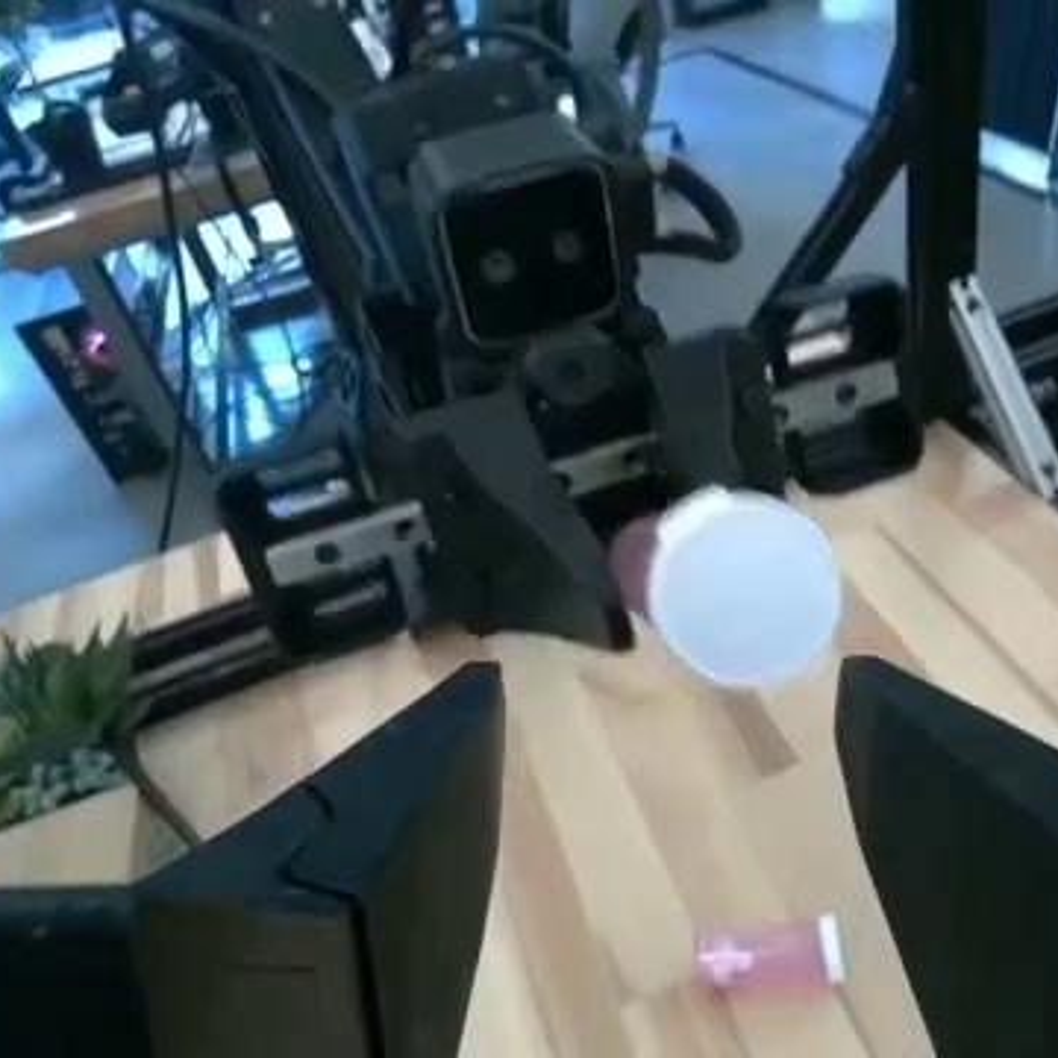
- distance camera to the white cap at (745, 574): 12.7 cm
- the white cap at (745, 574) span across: 2.6 cm
